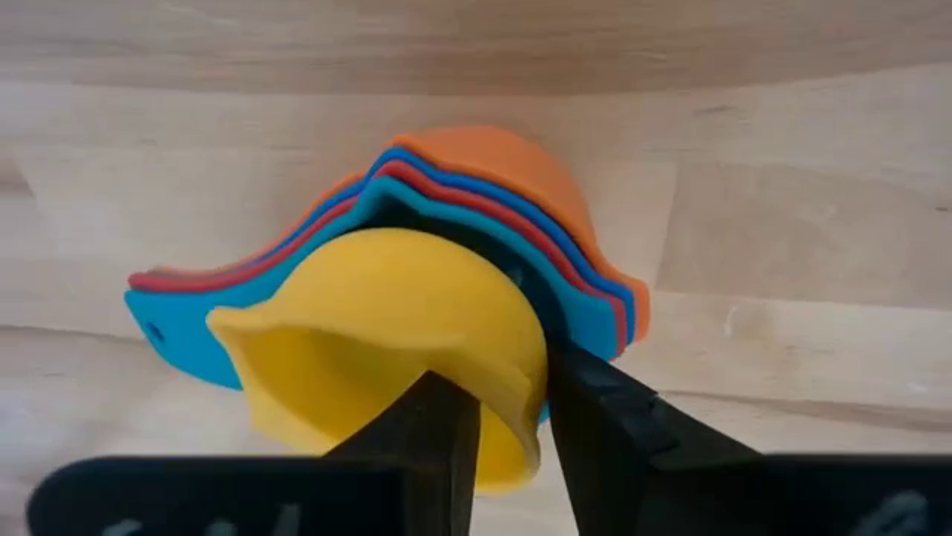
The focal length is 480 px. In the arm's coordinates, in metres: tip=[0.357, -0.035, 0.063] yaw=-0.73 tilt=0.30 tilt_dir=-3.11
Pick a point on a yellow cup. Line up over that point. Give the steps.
Yellow cup: pixel (387, 335)
Spot straight below the gripper: (517, 352)
Gap right in the picture ≈ -0.021 m
Gap up in the picture ≈ 0.017 m
Picture right, in the arm's axes = (cos(yaw), sin(yaw)) = (cos(-0.73), sin(-0.73)) = (0.745, -0.667)
Picture up, in the arm's axes = (-sin(yaw), cos(yaw)) = (0.667, 0.745)
Move = gap right * picture right + gap up * picture up = -0.021 * (0.745, -0.667) + 0.017 * (0.667, 0.745) = (-0.004, 0.027) m
New position = tip + move = (0.357, -0.035) + (-0.004, 0.027) = (0.353, -0.008) m
Distance to move = sqrt((-0.004)^2 + 0.027^2) = 0.027 m
Lined up already (within 0.02 m)? 0.027 >= 0.02, so no
